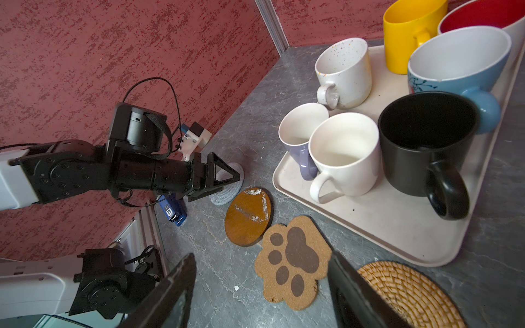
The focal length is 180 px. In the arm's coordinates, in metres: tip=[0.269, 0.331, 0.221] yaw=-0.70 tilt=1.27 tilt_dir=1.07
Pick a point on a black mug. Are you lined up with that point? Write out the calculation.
Black mug: pixel (426, 142)
Going straight down, the gripper lands at: (346, 308)
Offset right in the picture ≈ 0.166 m
Offset up in the picture ≈ 0.163 m
Picture right, in the arm's axes = (cos(yaw), sin(yaw)) = (cos(-0.70), sin(-0.70)) = (0.765, -0.644)
Picture up, in the arm's axes = (-sin(yaw), cos(yaw)) = (0.644, 0.765)
Move = offset right · picture right + offset up · picture up = 0.166 · (0.765, -0.644) + 0.163 · (0.644, 0.765) = (0.232, 0.018) m
Goal = tip + move = (0.269, 0.331) + (0.232, 0.018) = (0.501, 0.349) m
Length of the move = √(0.232² + 0.018²) = 0.233 m
Lined up (within 0.02 m)? 0.233 ≥ 0.02, so no
